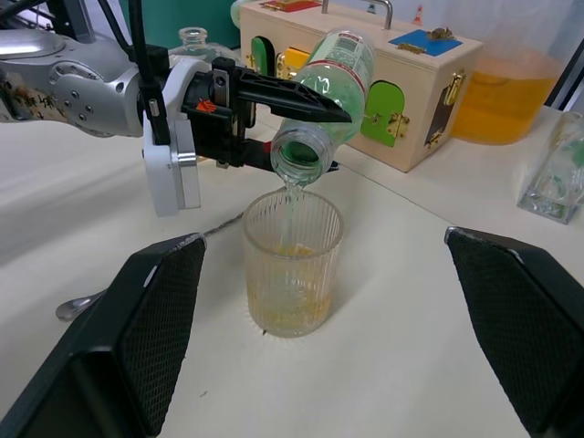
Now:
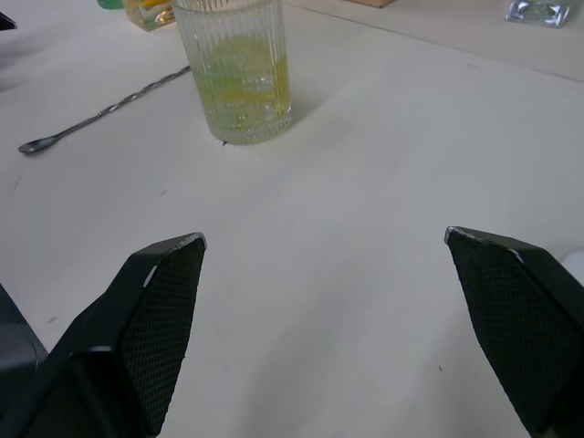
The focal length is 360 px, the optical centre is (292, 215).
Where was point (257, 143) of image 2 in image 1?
[295, 337]
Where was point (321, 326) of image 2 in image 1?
out of view
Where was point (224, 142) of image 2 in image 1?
[263, 331]
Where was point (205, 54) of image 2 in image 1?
[266, 276]
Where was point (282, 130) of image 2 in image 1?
[319, 323]
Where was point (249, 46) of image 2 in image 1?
[309, 277]
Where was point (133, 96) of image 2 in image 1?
hidden
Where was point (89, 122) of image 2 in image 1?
hidden
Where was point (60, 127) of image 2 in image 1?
[98, 284]
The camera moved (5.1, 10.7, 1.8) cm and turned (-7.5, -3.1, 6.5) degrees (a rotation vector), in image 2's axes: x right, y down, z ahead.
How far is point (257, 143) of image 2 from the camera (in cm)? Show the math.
Same point in image 1: (295, 337)
Lens distortion: small
Corrected for the turn = (295, 337) rotated by (7.5, 3.1, -6.5) degrees = (325, 285)
Disparity in y = 285 - 143 = 142 px
Pixels from centre = 285 - 215 = 70 px
Depth = (focal length · move down - pixels from centre · move ahead) / disparity = (360 · 10.7 - 70 · 1.8) / 142 = (3852 - 126) / 142 = 3726 / 142 = 26.2 cm
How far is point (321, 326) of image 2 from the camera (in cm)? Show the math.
Same point in image 1: out of view, so can't triangulate
Estimated depth ≈ 16.9 cm
